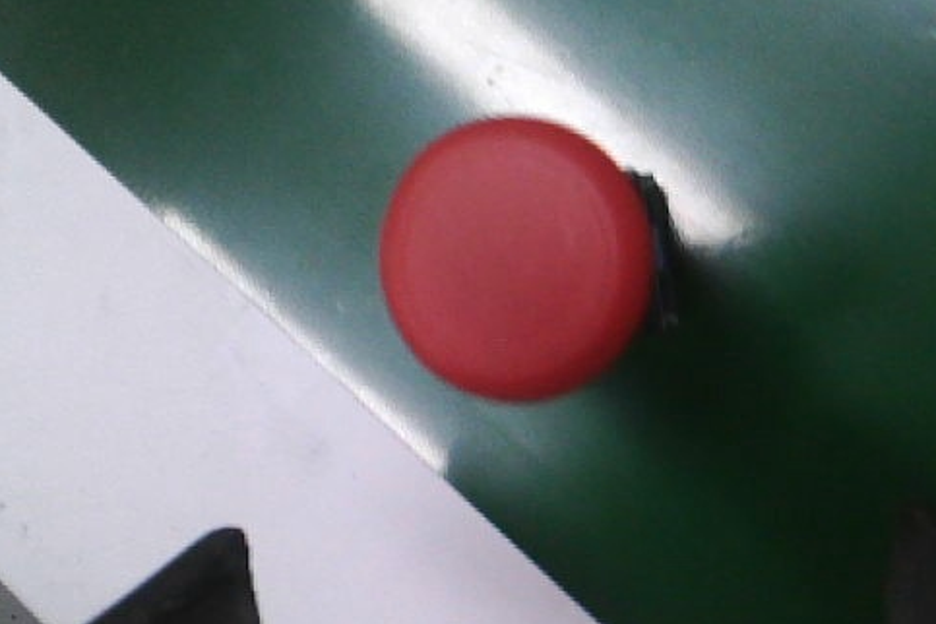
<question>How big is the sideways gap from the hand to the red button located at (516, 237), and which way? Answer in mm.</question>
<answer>8 millimeters to the left.</answer>
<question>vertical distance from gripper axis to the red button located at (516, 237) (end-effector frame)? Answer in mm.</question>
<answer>44 millimeters up.</answer>
